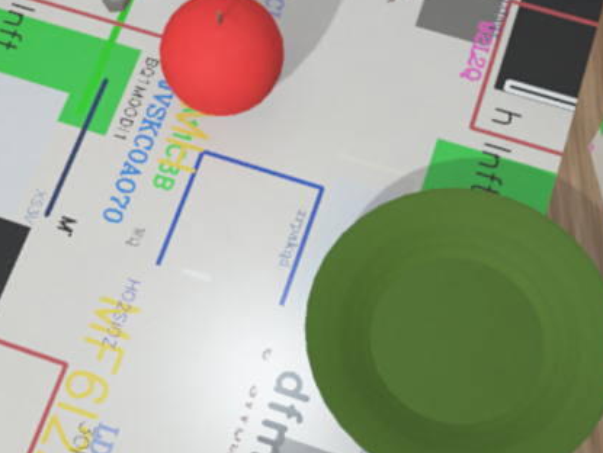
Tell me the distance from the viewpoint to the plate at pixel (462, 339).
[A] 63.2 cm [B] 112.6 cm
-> [A] 63.2 cm
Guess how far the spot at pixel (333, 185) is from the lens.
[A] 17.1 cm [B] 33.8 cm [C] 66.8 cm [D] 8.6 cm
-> [C] 66.8 cm
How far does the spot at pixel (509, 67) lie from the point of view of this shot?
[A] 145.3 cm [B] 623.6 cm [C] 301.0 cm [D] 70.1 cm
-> [D] 70.1 cm
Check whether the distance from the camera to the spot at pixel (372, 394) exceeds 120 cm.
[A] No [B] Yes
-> [A] No
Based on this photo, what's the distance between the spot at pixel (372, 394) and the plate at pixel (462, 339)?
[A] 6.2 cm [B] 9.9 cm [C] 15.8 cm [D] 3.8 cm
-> [A] 6.2 cm
